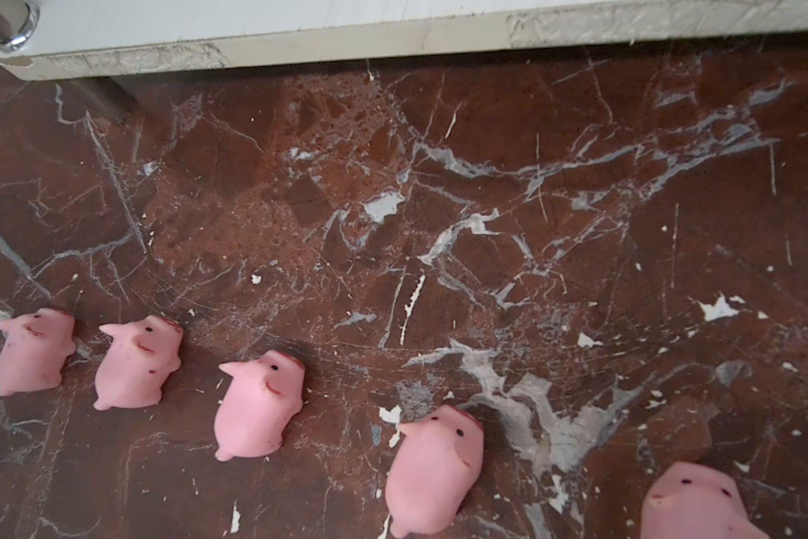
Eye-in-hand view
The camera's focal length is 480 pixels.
Is a leftward sweep from the image centre the one that risks meeting the pale-pink pig at (x=138, y=364)?
yes
Of the pink pig at (x=435, y=470) or the pale-pink pig at (x=138, y=364), which would a left-moving sweep hit last?
the pale-pink pig
